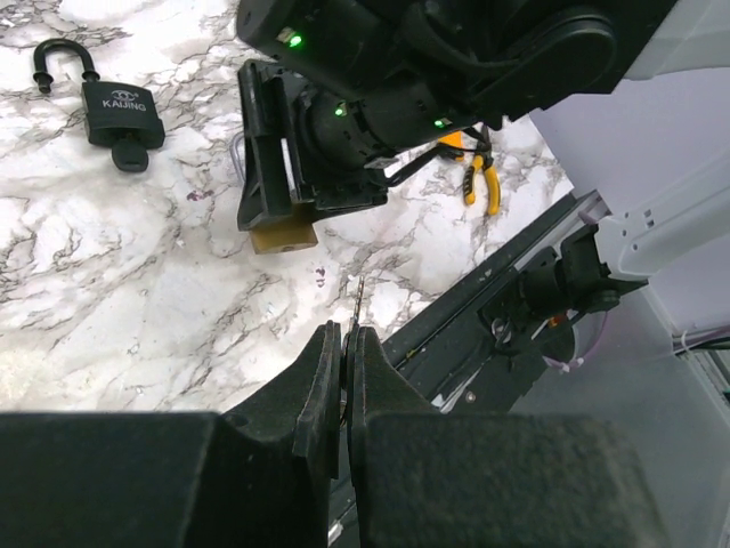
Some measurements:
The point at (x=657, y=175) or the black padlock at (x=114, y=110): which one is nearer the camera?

The nearer one is the black padlock at (x=114, y=110).

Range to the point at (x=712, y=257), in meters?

Somewhere near 0.685m.

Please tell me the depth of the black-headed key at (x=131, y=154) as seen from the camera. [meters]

Approximately 0.360m.

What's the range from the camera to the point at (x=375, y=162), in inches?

Approximately 11.1in.

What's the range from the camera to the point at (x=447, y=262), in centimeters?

The point at (x=447, y=262) sits about 53.8cm away.

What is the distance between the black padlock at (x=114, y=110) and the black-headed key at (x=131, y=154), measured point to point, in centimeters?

They're about 3.7cm apart.

